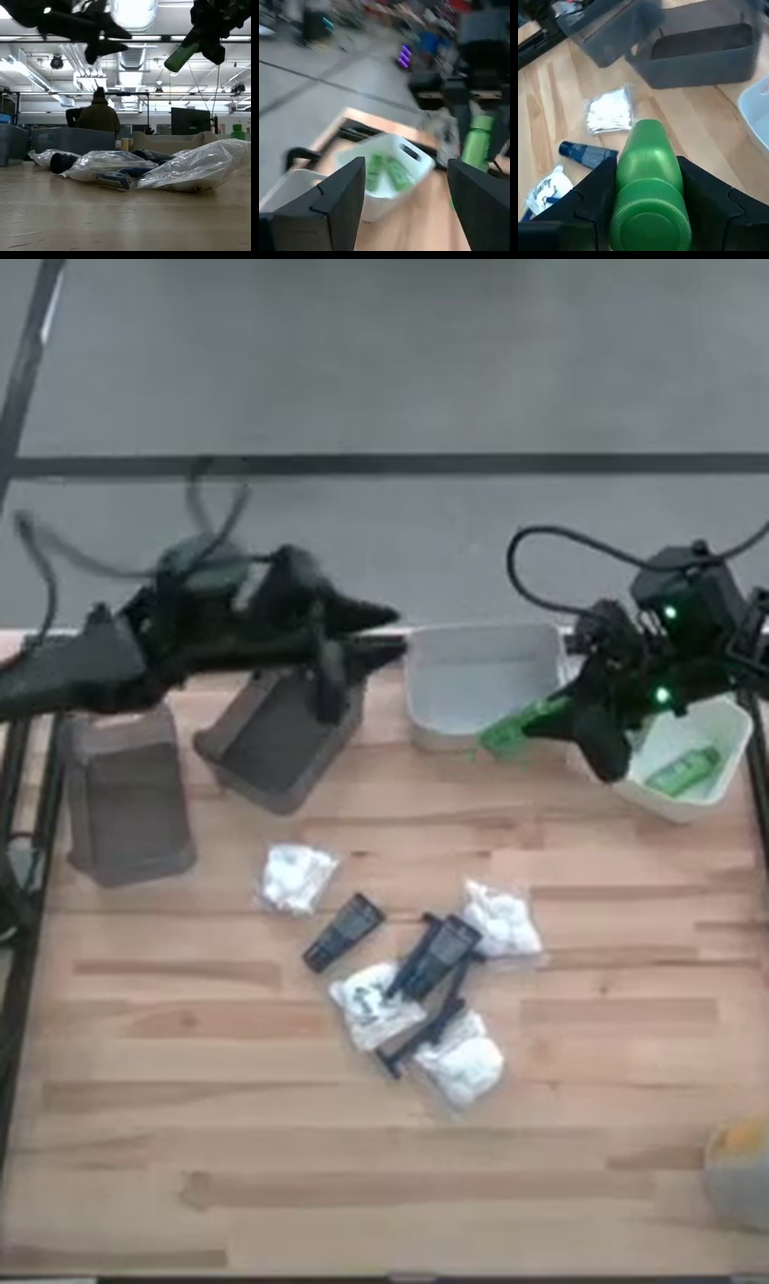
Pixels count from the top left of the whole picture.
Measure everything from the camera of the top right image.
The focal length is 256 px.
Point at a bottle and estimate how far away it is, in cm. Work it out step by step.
Pixel: (648, 183)
Endpoints: (617, 194), (683, 194)
Span in pixels = 683 - 617 = 66 px
Actual span ≈ 2.1 cm
Depth = focal length · actual span / span in pixels = 256 · 2.1 / 66 = 8.1 cm
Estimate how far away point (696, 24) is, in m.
0.461
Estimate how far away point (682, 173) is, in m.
0.089
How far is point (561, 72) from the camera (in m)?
0.591
